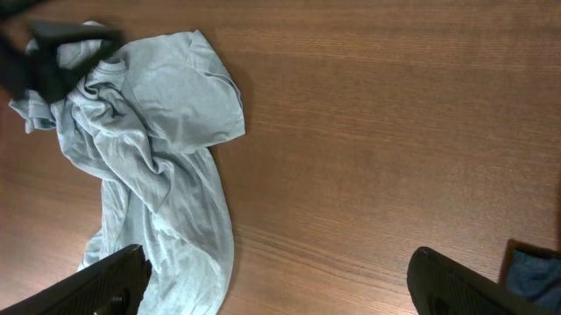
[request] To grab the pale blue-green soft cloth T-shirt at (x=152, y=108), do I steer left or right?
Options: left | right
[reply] left
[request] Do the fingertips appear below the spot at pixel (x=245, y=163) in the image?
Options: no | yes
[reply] yes
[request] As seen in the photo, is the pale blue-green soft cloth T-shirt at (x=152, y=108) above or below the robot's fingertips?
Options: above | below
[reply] above
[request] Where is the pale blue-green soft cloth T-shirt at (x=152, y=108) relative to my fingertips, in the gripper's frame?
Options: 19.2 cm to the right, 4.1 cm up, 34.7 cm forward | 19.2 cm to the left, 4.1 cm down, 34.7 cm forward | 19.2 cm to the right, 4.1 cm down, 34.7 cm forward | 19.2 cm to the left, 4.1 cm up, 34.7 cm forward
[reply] 19.2 cm to the left, 4.1 cm down, 34.7 cm forward
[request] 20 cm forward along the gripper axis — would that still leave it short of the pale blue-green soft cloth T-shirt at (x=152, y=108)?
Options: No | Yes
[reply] Yes
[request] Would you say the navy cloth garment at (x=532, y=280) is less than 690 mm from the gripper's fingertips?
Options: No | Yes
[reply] Yes
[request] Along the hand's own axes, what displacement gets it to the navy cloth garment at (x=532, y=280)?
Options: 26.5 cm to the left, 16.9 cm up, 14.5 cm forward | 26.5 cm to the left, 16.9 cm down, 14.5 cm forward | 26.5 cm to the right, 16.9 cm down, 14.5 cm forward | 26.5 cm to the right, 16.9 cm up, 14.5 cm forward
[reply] 26.5 cm to the right, 16.9 cm down, 14.5 cm forward
